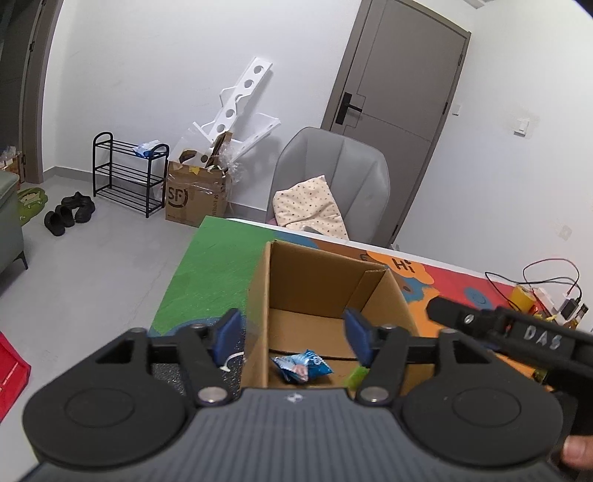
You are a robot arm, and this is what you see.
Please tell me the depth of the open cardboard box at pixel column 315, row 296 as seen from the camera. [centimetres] 35.0
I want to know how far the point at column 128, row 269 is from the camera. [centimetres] 130.8
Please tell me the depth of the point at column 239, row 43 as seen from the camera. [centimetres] 146.3
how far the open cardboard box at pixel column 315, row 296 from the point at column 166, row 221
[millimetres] 1722
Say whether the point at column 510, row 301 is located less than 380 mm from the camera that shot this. no
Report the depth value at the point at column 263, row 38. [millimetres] 1452
